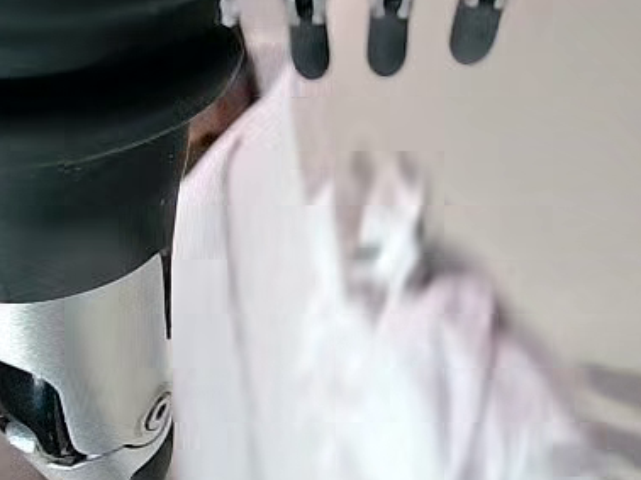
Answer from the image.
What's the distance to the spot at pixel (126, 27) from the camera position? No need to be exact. 5 centimetres
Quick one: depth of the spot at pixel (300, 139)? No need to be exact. 51 centimetres
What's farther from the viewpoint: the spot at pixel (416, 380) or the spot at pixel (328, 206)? the spot at pixel (328, 206)
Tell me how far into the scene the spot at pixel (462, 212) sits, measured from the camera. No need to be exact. 34 centimetres
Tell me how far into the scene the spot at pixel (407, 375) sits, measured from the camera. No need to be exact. 39 centimetres
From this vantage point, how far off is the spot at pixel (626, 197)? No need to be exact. 26 centimetres
